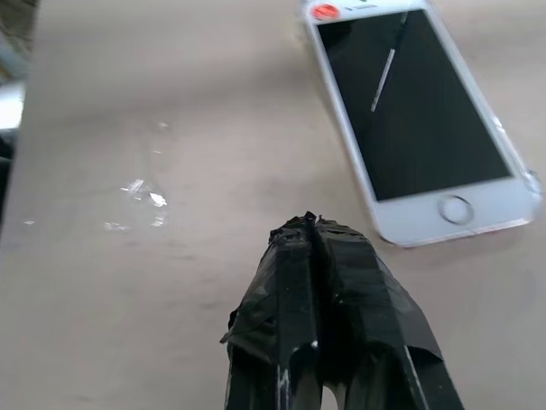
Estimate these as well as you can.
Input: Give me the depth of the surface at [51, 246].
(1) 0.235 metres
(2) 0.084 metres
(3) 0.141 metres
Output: 3
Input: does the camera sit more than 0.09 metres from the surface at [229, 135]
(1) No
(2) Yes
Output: 2
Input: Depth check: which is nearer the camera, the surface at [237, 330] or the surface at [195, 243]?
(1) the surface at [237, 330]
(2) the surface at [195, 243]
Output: 1
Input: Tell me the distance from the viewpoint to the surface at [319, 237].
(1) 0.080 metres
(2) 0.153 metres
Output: 1
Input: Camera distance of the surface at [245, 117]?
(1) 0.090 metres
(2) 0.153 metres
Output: 2
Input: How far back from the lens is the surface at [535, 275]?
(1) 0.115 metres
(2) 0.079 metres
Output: 1
